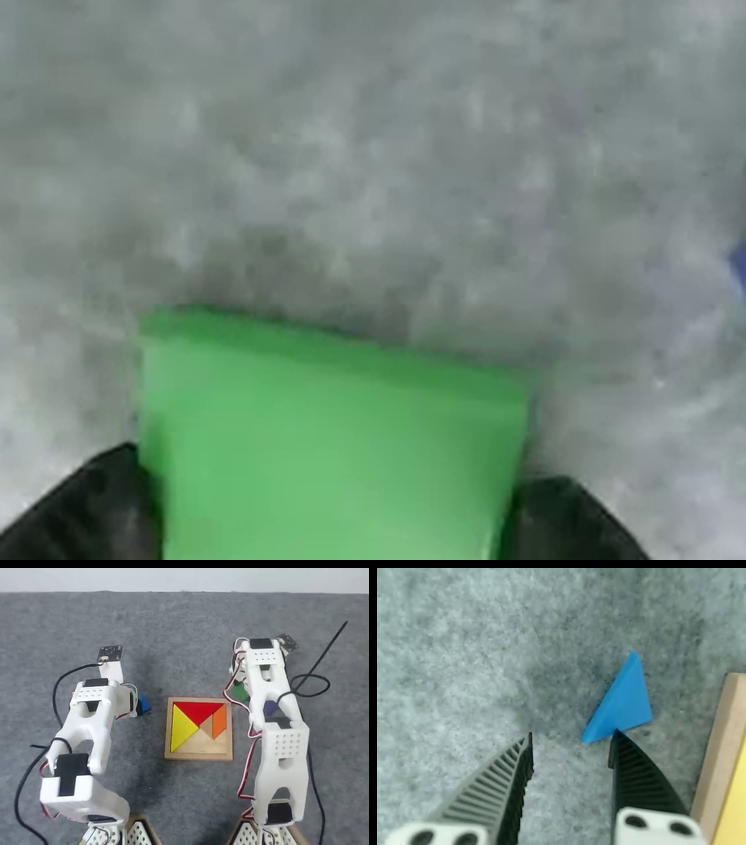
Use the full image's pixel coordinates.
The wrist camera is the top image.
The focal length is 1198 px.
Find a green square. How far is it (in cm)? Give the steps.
Position in the image: (331, 513)
Edges: (159, 481), (495, 552)
Apparent size = √((495 - 159)² + (552 - 481)²) = 343 px
Actual size ≈ 3.3 cm
Depth = focal length · actual size / apparent size = 1198 · 3.3 / 343 = 11.5 cm
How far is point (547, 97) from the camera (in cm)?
11.0
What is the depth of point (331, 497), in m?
0.113
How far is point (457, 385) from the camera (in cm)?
10.9
